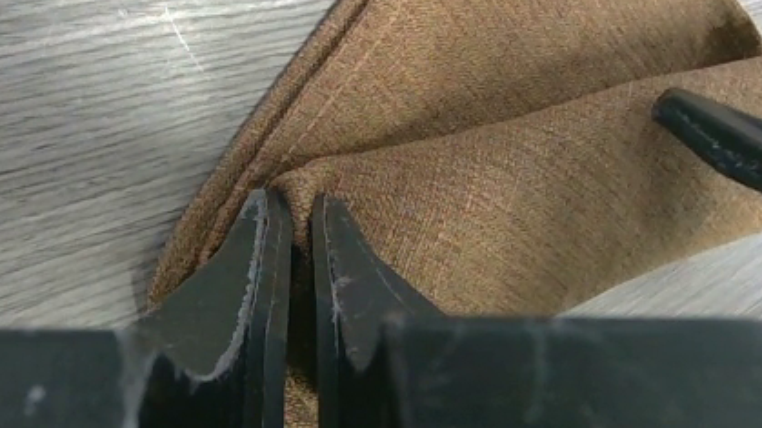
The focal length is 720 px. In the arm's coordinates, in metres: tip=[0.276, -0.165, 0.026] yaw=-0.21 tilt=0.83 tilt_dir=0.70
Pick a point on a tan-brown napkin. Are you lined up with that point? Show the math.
Tan-brown napkin: pixel (468, 99)
Going straight down, the gripper lands at: (267, 192)
Offset right in the picture ~ 0.065 m
Offset up in the picture ~ 0.012 m
Picture right, in the arm's axes = (cos(yaw), sin(yaw)) = (cos(-0.21), sin(-0.21)) = (0.978, -0.208)
Picture up, in the arm's axes = (-sin(yaw), cos(yaw)) = (0.208, 0.978)
Move = offset right * picture right + offset up * picture up = 0.065 * (0.978, -0.208) + 0.012 * (0.208, 0.978) = (0.066, -0.002) m
New position = tip + move = (0.276, -0.165) + (0.066, -0.002) = (0.342, -0.167) m
Distance to move = sqrt(0.066**2 + (-0.002)**2) = 0.066 m
Lined up (within 0.02 m)? 0.066 >= 0.02, so no
